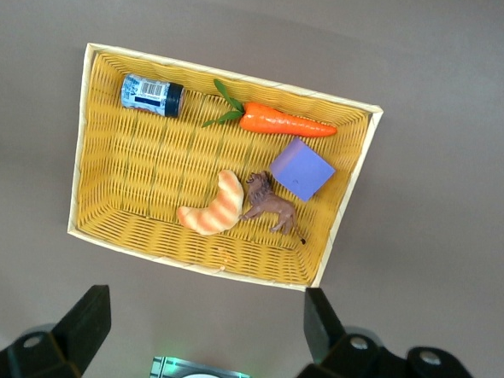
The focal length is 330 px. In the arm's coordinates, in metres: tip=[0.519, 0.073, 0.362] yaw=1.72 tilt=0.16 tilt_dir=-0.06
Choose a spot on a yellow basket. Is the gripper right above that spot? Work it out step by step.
Yellow basket: at (143, 164)
Spot straight below the gripper: (230, 151)
Error right in the image: about -0.136 m
Error up in the image: about -0.020 m
Image right, in the arm's axes = (cos(yaw), sin(yaw)) = (cos(1.72), sin(1.72)) = (-0.149, 0.989)
Image up, in the arm's axes = (-sin(yaw), cos(yaw)) = (-0.989, -0.149)
Move = error right * image right + error up * image up = -0.136 * (-0.149, 0.989) + (-0.020) * (-0.989, -0.149) = (0.040, -0.132) m
Goal = tip + move = (0.519, 0.073) + (0.040, -0.132) = (0.559, -0.059) m
Length of the move = sqrt(0.040^2 + (-0.132)^2) = 0.138 m
Lined up (within 0.02 m)? 0.138 >= 0.02, so no
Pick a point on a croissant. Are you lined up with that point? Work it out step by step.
Croissant: at (214, 219)
Spot straight below the gripper: (230, 151)
Error right in the image: about -0.024 m
Error up in the image: about -0.099 m
Image right, in the arm's axes = (cos(yaw), sin(yaw)) = (cos(1.72), sin(1.72)) = (-0.149, 0.989)
Image up, in the arm's axes = (-sin(yaw), cos(yaw)) = (-0.989, -0.149)
Move = error right * image right + error up * image up = -0.024 * (-0.149, 0.989) + (-0.099) * (-0.989, -0.149) = (0.101, -0.009) m
Goal = tip + move = (0.519, 0.073) + (0.101, -0.009) = (0.620, 0.064) m
Length of the move = sqrt(0.101^2 + (-0.009)^2) = 0.101 m
Lined up (within 0.02 m)? 0.101 >= 0.02, so no
